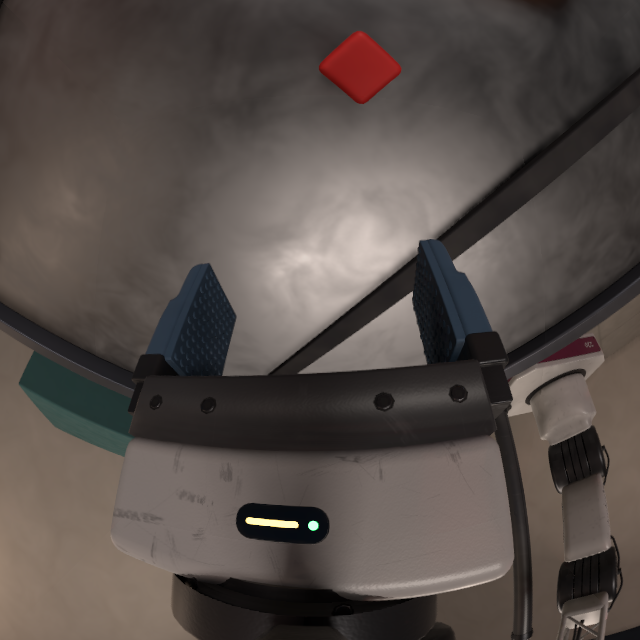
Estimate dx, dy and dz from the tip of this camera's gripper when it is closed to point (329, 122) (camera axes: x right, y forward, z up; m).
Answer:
(0.007, 0.009, 0.097)

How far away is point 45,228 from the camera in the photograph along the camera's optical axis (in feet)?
0.58

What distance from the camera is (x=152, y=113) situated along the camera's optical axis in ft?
0.41

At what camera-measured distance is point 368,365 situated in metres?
0.34

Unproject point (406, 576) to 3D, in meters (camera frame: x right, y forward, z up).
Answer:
(0.016, 0.036, -0.047)

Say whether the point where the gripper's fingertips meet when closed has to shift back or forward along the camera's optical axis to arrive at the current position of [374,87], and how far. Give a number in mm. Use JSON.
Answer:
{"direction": "back", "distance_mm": 30}

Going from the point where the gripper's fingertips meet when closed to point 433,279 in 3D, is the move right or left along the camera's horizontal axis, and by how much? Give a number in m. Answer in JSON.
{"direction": "right", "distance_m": 0.042}

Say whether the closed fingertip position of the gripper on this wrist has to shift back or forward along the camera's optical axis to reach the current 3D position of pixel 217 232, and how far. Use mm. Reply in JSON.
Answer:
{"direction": "forward", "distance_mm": 70}

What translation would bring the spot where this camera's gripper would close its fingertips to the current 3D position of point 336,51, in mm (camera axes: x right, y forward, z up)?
(9, -42, 102)

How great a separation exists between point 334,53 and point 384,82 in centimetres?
2.7

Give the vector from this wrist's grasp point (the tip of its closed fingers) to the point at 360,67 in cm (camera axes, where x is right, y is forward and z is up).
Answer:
(2.0, -3.7, 9.6)

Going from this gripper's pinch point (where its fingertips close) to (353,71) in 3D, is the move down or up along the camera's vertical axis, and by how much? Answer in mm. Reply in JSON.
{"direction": "up", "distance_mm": 95}

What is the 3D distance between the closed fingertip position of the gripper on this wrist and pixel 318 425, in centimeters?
8.1

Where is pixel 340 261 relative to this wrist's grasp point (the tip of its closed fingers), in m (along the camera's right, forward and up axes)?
(0.018, 0.091, 0.028)

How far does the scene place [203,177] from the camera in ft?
0.54

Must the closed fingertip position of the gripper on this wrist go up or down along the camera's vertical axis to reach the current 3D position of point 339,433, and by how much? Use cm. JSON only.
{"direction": "down", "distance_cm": 4.2}

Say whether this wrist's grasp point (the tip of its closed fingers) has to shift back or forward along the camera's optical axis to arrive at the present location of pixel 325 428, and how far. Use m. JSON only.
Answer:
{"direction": "back", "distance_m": 0.071}

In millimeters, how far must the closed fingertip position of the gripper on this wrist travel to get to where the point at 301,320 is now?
148

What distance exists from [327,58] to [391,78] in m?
0.03

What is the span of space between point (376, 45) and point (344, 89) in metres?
0.03
